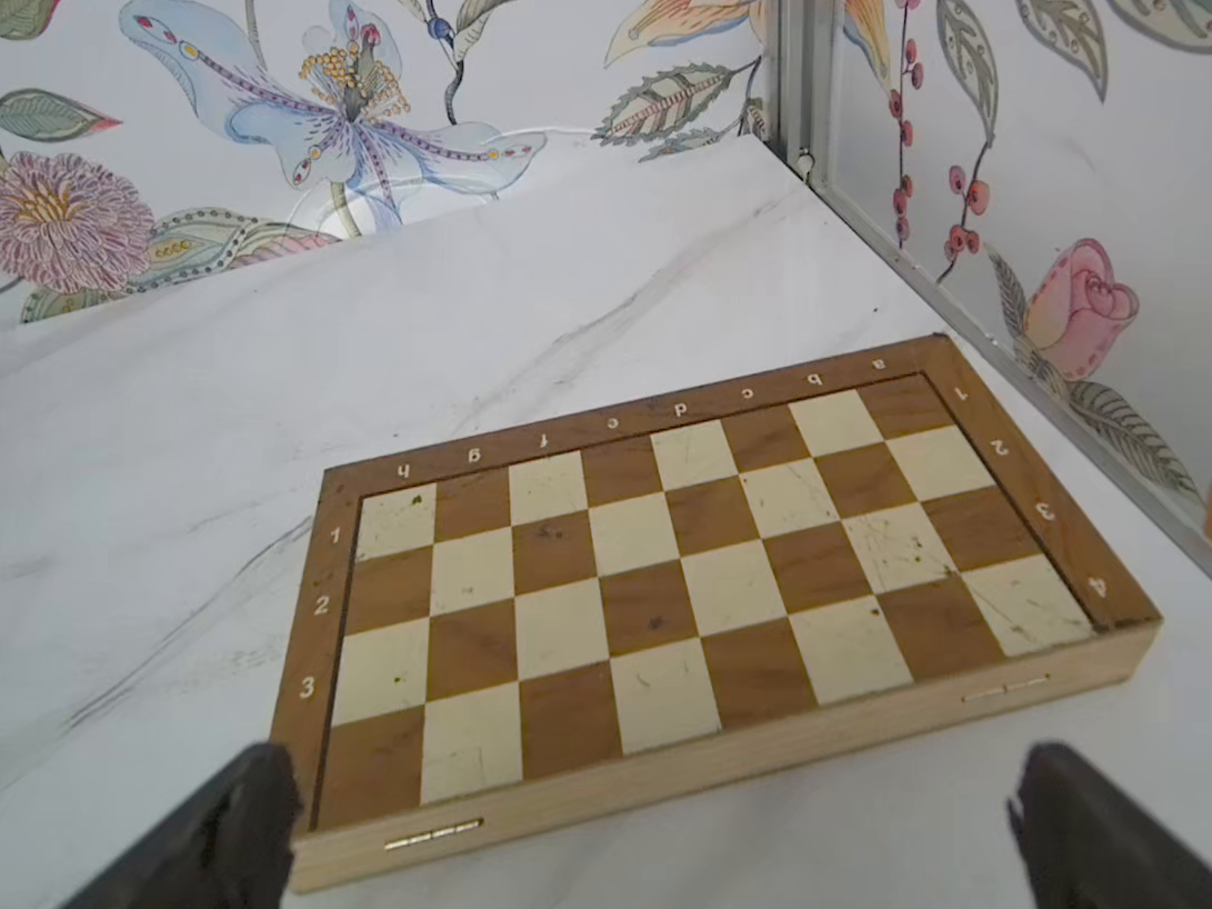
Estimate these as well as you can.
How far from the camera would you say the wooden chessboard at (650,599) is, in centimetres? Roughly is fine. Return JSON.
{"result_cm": 22}

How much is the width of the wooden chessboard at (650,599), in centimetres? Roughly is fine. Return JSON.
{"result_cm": 12}

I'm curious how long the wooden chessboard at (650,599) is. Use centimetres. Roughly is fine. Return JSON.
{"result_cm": 24}

